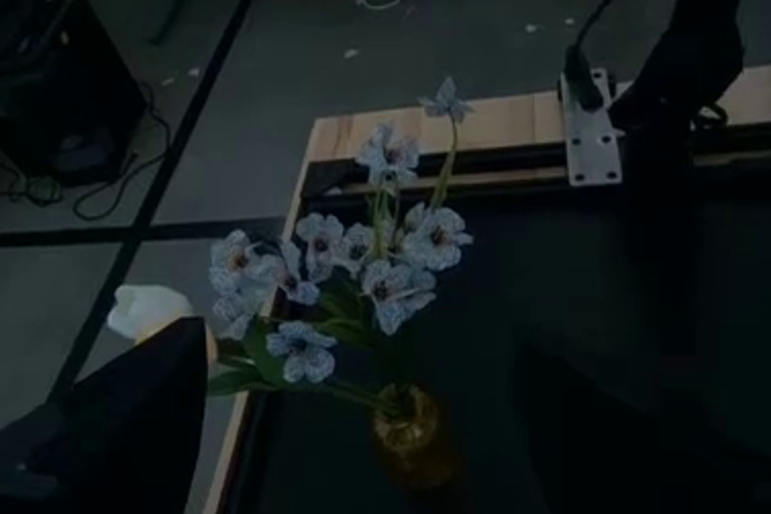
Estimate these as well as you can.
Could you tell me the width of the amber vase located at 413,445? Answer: about 0.054 m
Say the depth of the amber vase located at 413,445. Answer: about 0.486 m
